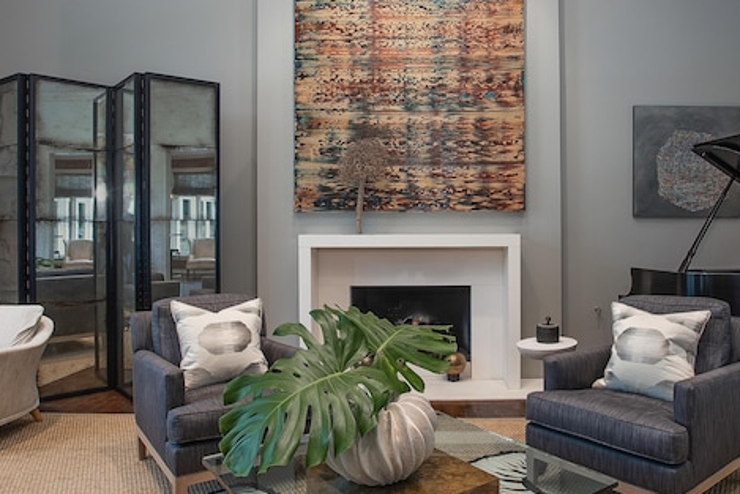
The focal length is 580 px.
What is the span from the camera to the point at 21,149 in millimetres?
4205

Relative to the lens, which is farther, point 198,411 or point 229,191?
point 229,191

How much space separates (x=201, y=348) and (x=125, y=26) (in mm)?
3204

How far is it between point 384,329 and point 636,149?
362 centimetres

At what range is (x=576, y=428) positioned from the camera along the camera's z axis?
2.37 meters

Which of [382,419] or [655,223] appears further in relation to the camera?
[655,223]

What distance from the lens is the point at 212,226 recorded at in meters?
4.28

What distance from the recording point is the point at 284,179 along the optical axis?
455 centimetres

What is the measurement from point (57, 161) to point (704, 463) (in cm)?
434

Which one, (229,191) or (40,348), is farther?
(229,191)

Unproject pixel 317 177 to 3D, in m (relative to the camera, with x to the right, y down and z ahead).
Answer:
(-0.39, -0.53, 4.50)

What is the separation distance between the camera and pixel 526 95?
444cm

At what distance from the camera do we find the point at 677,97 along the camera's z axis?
14.9 feet

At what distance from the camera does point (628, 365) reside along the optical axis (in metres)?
2.53

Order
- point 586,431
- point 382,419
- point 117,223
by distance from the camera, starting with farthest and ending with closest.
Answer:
point 117,223 → point 586,431 → point 382,419

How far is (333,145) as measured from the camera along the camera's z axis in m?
4.49

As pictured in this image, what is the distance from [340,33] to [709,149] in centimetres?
273

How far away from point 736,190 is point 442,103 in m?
2.48

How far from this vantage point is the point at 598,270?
4603 mm

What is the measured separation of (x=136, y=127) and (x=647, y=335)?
3.47 m

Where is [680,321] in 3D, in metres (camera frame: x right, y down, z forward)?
(1.39, 0.33, 2.52)

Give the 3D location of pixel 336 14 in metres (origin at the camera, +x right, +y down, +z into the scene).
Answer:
(-0.25, -1.78, 4.48)

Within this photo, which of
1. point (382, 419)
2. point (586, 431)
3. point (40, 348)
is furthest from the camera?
point (40, 348)
